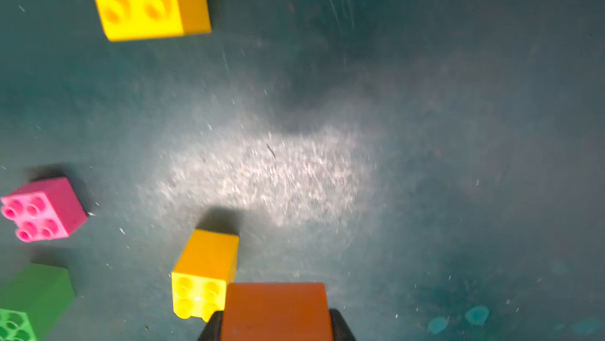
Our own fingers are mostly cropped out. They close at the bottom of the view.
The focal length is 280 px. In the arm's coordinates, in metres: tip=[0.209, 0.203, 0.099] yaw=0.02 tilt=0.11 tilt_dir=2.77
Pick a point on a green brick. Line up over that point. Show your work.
Green brick: pixel (28, 305)
Where the gripper would land: (267, 329)
Error right in the image ≈ -0.173 m
Error up in the image ≈ -0.076 m, after correcting for the viewing angle (in raw pixels, the point is above the landing spot)
Image right, in the arm's axes = (cos(yaw), sin(yaw)) = (cos(0.02), sin(0.02)) = (1.000, 0.020)
Image up, in the arm's axes = (-sin(yaw), cos(yaw)) = (-0.020, 1.000)
Move = error right · image right + error up · image up = -0.173 · (1.000, 0.020) + (-0.076) · (-0.020, 1.000) = (-0.171, -0.079) m
Goal = tip + move = (0.209, 0.203) + (-0.171, -0.079) = (0.038, 0.124) m
Length of the move = √((-0.171)² + (-0.079)²) = 0.188 m
Lined up before moving (within 0.02 m)? 0.188 ≥ 0.02, so no
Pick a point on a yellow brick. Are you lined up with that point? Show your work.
Yellow brick: pixel (205, 269)
Where the gripper would land: (267, 329)
Error right in the image ≈ -0.044 m
Error up in the image ≈ -0.034 m, after correcting for the viewing angle (in raw pixels, the point is above the landing spot)
Image right, in the arm's axes = (cos(yaw), sin(yaw)) = (cos(0.02), sin(0.02)) = (1.000, 0.020)
Image up, in the arm's axes = (-sin(yaw), cos(yaw)) = (-0.020, 1.000)
Move = error right · image right + error up · image up = -0.044 · (1.000, 0.020) + (-0.034) · (-0.020, 1.000) = (-0.043, -0.035) m
Goal = tip + move = (0.209, 0.203) + (-0.043, -0.035) = (0.166, 0.168) m
Length of the move = √((-0.043)² + (-0.035)²) = 0.055 m
Lined up (within 0.02 m)? 0.055 ≥ 0.02, so no
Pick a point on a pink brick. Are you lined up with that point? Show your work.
Pink brick: pixel (45, 210)
Where the gripper would land: (267, 329)
Error right in the image ≈ -0.149 m
Error up in the image ≈ -0.010 m, after correcting for the viewing angle (in raw pixels, the point is above the landing spot)
Image right, in the arm's axes = (cos(yaw), sin(yaw)) = (cos(0.02), sin(0.02)) = (1.000, 0.020)
Image up, in the arm's axes = (-sin(yaw), cos(yaw)) = (-0.020, 1.000)
Move = error right · image right + error up · image up = -0.149 · (1.000, 0.020) + (-0.010) · (-0.020, 1.000) = (-0.149, -0.013) m
Goal = tip + move = (0.209, 0.203) + (-0.149, -0.013) = (0.060, 0.190) m
Length of the move = √((-0.149)² + (-0.013)²) = 0.150 m
Lined up (within 0.02 m)? 0.150 ≥ 0.02, so no
